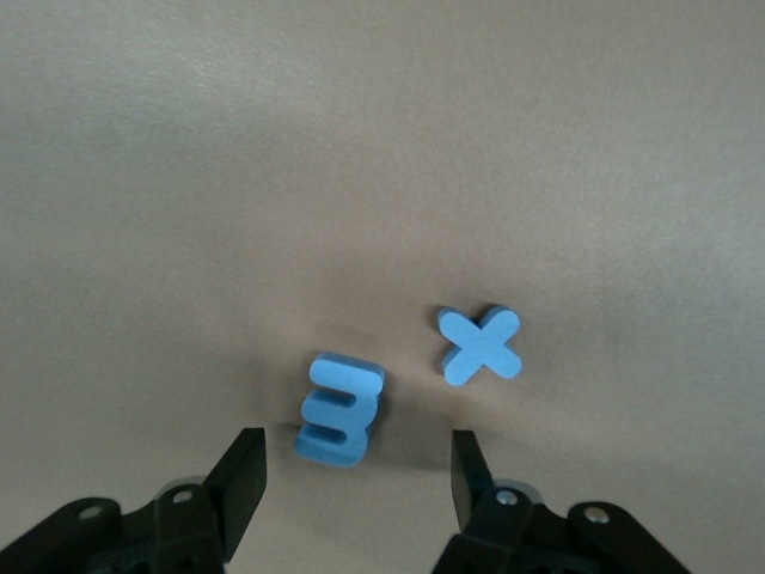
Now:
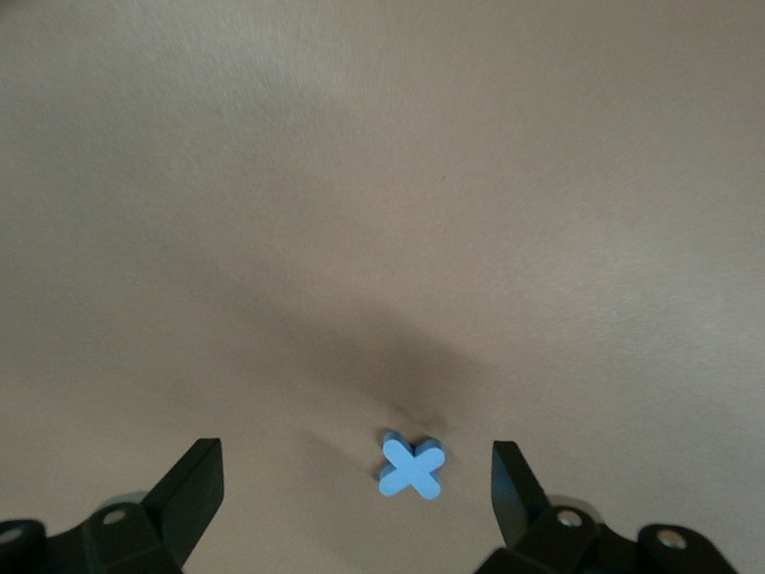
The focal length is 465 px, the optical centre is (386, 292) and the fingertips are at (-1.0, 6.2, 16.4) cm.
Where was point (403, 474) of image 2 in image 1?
[472, 353]
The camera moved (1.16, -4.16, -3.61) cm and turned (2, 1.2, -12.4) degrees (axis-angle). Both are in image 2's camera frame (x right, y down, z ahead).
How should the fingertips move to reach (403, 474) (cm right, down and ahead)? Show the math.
Same point in image 1: (472, 353)
Lens distortion: small
Corrected for the turn = (472, 353) rotated by (-2, -1.2, 12.4) degrees = (446, 385)
Shift in y = 385 − 474 = -89 px
Pixels from centre = 385 − 292 = 93 px
Depth = (focal length × move down − pixels from centre × move ahead) / shift = (465 × (-4.16) − 93 × (-3.61)) / (-89) = (-1934.4 − (-335.73)) / (-89) = -1598.67 / (-89) = 18.0 cm
Right of the camera = (x − centre x) × depth / focal length = (403 − 386) × 18.0 / 465 = 0.7 cm
Down from the camera = (y − centre y) × depth / focal length = (474 − 292) × 18.0 / 465 = 7.0 cm
From the fingertips = (right, down, depth) − fingertips = (0.7, 7.0, 18.0) − (-1.0, 6.2, 16.4) = (1.7, 0.8, 1.6) cm
Between the fingers? maybe
